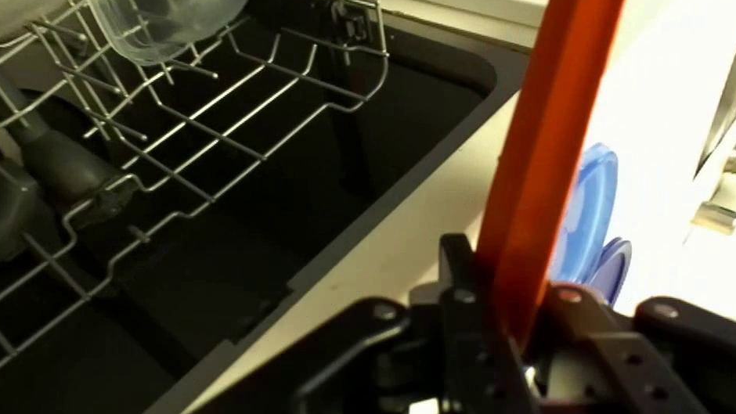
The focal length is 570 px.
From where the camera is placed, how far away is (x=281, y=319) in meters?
0.271

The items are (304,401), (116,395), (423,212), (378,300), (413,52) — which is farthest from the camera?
(413,52)

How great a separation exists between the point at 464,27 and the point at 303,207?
0.718ft

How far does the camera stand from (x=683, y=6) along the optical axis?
1.505ft

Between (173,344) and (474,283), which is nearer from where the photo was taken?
(474,283)

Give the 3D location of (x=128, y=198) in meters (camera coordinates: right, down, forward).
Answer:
(-0.193, -0.007, 0.471)

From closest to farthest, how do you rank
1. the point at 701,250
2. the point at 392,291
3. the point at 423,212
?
the point at 392,291, the point at 423,212, the point at 701,250

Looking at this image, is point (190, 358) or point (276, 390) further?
point (190, 358)

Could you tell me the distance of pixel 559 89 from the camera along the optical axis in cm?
12.1

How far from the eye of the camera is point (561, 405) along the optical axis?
0.309 ft

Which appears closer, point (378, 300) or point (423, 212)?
point (378, 300)

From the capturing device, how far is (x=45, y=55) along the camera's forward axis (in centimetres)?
46.0

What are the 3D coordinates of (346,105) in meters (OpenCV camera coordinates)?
(-0.019, -0.092, 0.522)

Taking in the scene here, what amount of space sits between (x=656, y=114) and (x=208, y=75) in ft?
1.403

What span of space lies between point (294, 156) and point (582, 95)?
38.7 cm

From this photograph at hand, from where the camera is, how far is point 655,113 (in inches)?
21.06

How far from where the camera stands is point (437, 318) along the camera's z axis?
0.127 metres

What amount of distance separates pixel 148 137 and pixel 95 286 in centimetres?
16.3

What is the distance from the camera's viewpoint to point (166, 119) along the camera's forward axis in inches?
21.86

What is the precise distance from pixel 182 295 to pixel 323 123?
19.4cm

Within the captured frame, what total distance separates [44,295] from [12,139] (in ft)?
0.426

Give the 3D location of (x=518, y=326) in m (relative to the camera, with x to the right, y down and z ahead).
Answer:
(0.035, 0.028, 0.133)

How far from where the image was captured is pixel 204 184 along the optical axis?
0.490 metres
